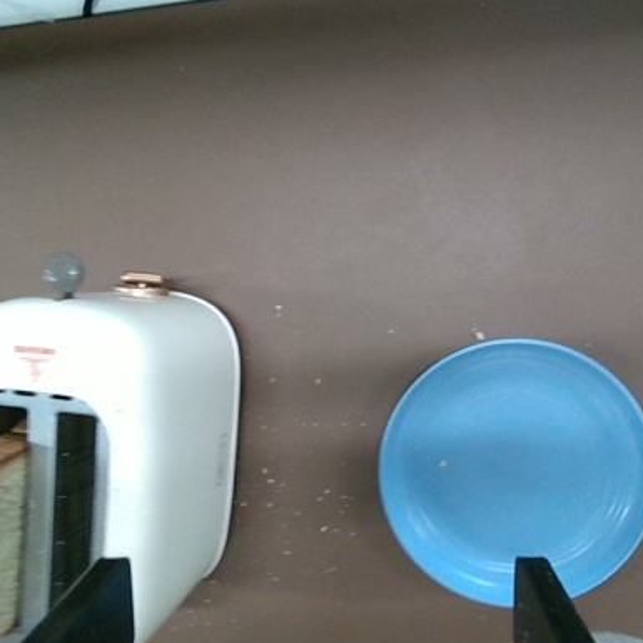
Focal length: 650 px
Fingertips to the white toaster seen at (159, 435), what's the distance? 0.223 m
Fingertips to the blue plate seen at (520, 470), what's the distance? 0.344 m
